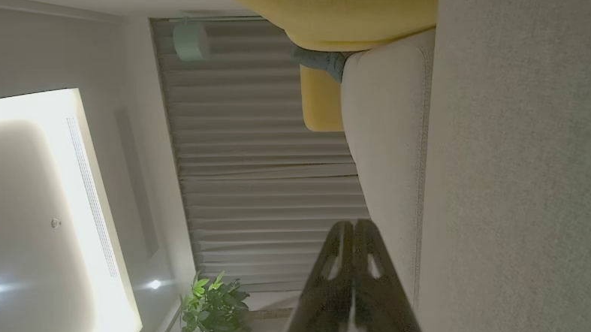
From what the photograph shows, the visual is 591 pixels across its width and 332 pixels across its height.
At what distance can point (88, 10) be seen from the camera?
3.18m

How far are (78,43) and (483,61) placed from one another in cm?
361.2

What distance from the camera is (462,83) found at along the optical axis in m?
0.28

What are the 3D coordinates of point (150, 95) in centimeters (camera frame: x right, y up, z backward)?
(-140.4, 67.8, -396.2)

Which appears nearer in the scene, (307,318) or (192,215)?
(307,318)

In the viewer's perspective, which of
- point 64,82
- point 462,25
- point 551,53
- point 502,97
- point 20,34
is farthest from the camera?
point 64,82

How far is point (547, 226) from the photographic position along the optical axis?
16.5 cm

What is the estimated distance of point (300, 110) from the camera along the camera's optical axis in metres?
3.94

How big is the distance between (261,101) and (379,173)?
322.0cm

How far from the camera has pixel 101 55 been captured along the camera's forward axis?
3549mm

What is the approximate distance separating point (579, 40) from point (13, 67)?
3.10 metres

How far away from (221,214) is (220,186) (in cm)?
32.3

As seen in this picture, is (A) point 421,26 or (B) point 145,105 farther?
(B) point 145,105

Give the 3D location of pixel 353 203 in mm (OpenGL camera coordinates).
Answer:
(651, -417, -4110)

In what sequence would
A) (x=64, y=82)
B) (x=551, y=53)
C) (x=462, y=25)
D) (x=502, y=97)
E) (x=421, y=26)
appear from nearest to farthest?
(x=551, y=53) < (x=502, y=97) < (x=462, y=25) < (x=421, y=26) < (x=64, y=82)

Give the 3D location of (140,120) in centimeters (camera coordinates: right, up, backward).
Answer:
(-153.9, 44.3, -403.3)

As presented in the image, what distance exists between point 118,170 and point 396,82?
11.517 feet

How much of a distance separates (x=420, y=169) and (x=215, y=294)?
3.50m

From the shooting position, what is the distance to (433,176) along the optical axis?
367 mm

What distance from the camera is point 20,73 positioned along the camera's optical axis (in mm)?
2638

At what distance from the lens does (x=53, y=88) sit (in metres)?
2.94

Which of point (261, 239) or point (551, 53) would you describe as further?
point (261, 239)

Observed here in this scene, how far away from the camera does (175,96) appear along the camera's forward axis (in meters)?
4.04
